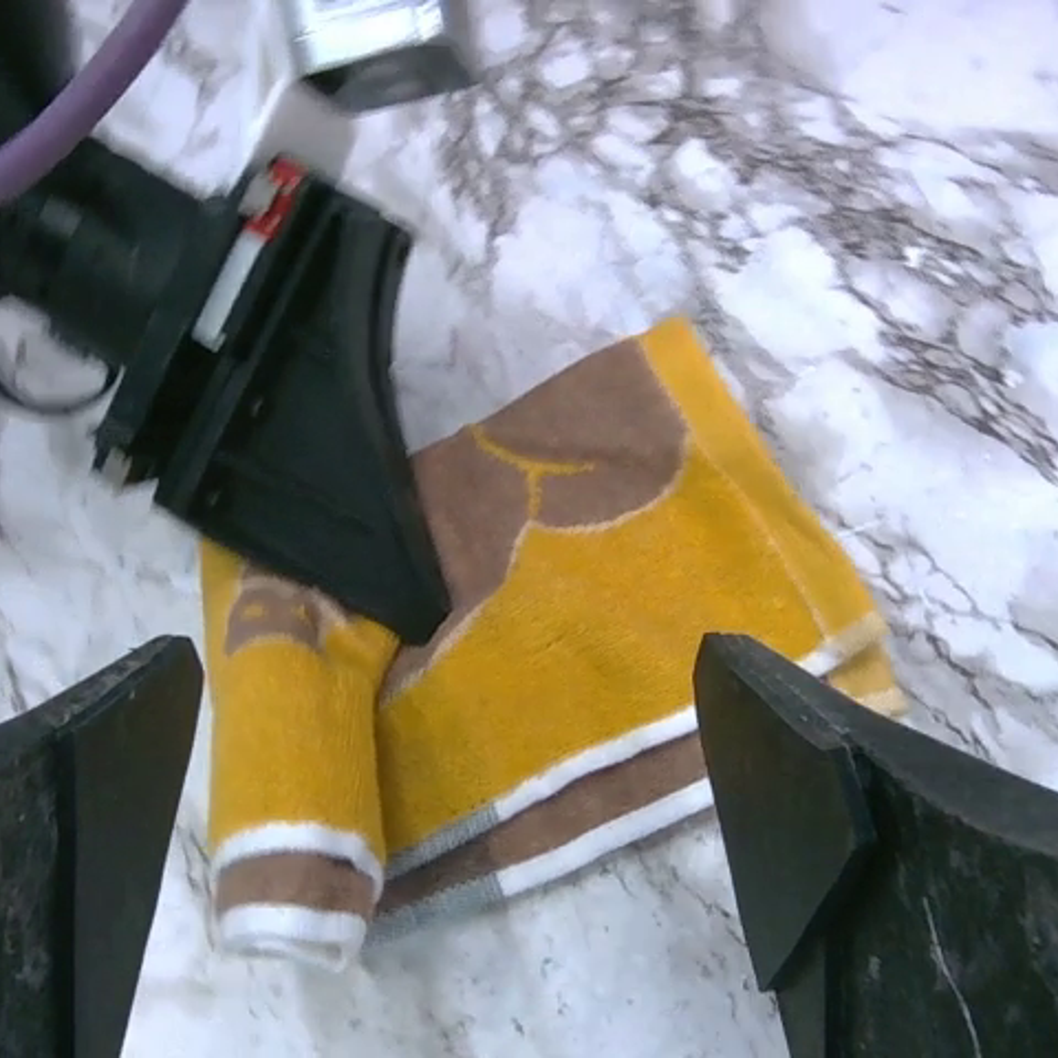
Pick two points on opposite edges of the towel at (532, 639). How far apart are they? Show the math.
Actual size ≈ 16.9 cm
Edge pixels: (210, 801), (802, 505)
Size in the image = √((802 − 210)² + (801 − 505)²) = 662 px
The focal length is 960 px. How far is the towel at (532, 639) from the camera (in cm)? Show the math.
Depth = focal length × actual size ÷ size in the image = 960 × 16.9 ÷ 662 = 24.5 cm
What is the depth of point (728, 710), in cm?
13.3
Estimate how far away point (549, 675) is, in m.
0.26
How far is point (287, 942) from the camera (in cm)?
20.6
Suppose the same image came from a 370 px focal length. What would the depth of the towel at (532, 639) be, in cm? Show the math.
Depth = focal length × actual size ÷ size in the image = 370 × 16.9 ÷ 662 = 9.4 cm
